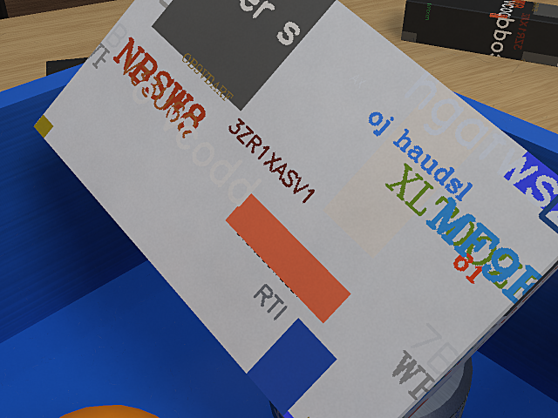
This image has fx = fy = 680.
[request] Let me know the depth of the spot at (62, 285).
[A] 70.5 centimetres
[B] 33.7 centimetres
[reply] [B]
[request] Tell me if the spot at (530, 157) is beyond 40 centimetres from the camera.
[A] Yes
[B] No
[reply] [B]
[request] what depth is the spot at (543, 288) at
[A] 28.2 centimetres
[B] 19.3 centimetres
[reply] [A]
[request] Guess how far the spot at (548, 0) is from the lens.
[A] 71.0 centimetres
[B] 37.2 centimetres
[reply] [A]
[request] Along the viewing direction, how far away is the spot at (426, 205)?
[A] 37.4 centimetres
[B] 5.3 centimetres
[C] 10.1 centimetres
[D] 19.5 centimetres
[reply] [D]
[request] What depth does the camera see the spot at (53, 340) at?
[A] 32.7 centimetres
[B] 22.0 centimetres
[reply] [A]
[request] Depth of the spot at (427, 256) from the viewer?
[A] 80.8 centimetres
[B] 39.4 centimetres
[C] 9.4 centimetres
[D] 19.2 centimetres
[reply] [D]
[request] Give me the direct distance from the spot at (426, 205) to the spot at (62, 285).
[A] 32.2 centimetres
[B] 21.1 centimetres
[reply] [B]
